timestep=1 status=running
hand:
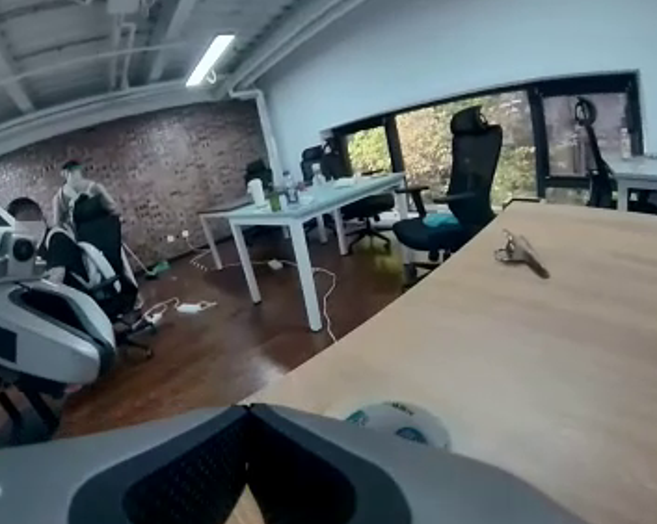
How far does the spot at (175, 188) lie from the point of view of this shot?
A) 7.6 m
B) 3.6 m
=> B
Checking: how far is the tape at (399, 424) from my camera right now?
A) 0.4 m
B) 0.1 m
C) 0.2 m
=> C
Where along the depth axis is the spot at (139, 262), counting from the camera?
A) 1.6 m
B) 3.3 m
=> B
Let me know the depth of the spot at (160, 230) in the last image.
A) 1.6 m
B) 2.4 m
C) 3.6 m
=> C
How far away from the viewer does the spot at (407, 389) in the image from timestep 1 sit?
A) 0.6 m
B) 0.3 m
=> B
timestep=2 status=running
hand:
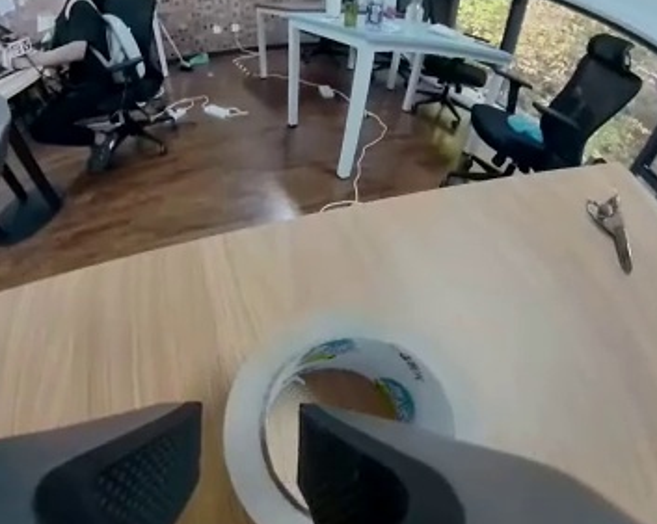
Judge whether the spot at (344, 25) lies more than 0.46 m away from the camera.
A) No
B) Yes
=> B
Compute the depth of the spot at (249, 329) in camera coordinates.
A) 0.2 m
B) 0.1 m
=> A
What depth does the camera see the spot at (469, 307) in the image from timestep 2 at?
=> 0.2 m
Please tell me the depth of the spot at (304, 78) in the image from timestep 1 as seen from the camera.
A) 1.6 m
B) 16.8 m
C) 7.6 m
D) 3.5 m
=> D
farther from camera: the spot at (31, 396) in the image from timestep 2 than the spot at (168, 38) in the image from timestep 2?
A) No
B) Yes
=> A
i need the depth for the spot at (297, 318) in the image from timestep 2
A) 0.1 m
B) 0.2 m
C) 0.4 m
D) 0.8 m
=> B
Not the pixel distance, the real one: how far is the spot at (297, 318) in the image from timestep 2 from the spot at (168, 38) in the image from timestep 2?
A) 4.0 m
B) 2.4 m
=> A
